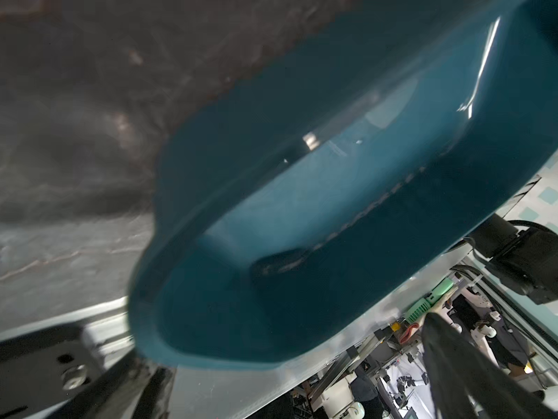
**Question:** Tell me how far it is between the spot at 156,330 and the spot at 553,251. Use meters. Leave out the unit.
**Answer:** 0.470

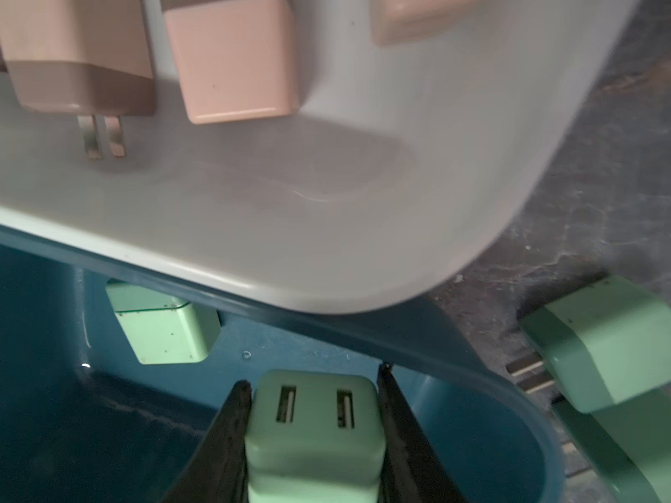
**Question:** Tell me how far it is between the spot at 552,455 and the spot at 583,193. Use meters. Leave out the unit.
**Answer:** 0.098

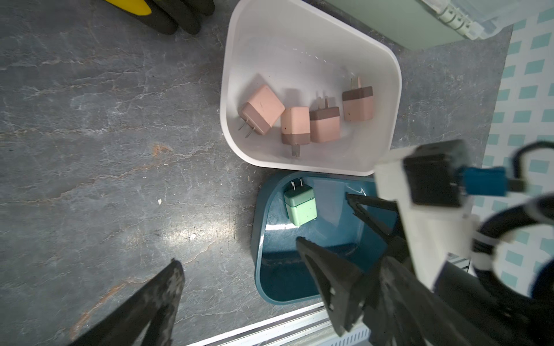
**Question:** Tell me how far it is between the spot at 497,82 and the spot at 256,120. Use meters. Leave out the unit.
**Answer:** 0.680

